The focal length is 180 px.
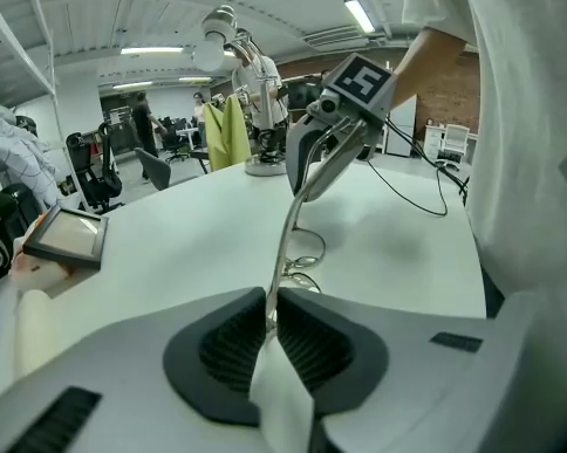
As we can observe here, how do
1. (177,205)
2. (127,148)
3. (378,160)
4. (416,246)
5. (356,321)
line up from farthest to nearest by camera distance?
(127,148)
(378,160)
(177,205)
(416,246)
(356,321)

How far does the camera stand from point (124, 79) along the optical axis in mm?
2627

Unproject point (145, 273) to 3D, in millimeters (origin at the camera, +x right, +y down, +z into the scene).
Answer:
(-165, 63, 179)

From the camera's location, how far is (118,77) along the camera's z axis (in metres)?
2.48

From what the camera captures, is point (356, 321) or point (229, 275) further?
point (229, 275)

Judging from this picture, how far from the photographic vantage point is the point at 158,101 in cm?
354.6

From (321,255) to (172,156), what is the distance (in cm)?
497.5

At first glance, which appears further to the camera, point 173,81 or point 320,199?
point 173,81

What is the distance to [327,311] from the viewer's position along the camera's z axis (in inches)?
2.96

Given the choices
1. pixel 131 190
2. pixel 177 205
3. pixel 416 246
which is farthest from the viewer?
pixel 131 190

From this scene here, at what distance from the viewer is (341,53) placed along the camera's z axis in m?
3.20

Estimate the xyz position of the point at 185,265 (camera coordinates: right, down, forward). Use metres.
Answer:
(-0.117, 0.050, 0.196)

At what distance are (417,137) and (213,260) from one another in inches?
197.67

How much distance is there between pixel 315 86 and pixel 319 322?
5085mm

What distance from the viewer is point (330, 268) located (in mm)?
195

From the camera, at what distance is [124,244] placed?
0.713 ft

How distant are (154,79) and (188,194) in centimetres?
599.0

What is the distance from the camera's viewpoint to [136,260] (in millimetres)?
194

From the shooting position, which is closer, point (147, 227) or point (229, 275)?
point (229, 275)

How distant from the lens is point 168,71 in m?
3.21

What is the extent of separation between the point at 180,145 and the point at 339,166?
4798 millimetres

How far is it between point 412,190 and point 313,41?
504.9 centimetres

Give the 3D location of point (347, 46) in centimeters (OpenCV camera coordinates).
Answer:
(173.2, -433.1, 290.6)
